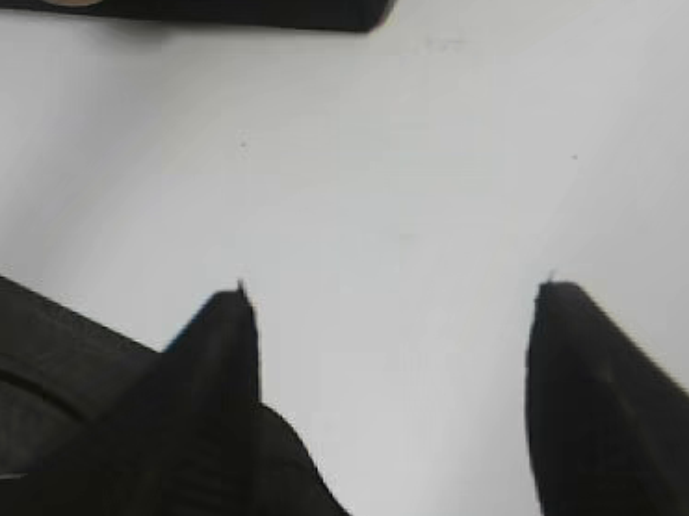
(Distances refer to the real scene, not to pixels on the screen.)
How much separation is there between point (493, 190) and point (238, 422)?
29.4cm

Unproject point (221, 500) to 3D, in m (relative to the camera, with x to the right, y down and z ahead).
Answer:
(-0.013, 0.026, 0.104)

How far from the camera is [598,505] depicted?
0.299 ft

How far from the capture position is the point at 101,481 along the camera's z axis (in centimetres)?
7.9

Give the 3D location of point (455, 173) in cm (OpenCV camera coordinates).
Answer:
(4.9, -3.7, 39.5)

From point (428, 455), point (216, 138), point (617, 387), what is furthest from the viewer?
point (216, 138)

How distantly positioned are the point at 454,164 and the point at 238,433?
0.299 metres

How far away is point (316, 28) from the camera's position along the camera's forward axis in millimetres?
423

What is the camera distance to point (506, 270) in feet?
1.244

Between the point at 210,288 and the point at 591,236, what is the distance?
0.539 ft

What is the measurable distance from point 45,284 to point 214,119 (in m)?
0.104

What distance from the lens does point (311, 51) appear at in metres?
0.426

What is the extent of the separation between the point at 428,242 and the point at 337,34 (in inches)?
4.46

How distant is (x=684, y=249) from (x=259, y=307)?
17.9cm

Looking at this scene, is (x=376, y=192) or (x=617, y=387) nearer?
(x=617, y=387)

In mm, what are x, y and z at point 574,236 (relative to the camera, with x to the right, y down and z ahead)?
(96, -9, 377)

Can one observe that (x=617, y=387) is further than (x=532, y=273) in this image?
No

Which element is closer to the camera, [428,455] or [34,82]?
[428,455]

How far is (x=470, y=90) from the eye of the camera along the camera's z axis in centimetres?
40.5

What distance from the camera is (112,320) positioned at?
0.407m

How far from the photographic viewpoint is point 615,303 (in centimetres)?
36.7

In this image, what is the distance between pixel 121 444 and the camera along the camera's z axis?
8.5cm

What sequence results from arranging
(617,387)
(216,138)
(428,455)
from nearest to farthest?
(617,387), (428,455), (216,138)
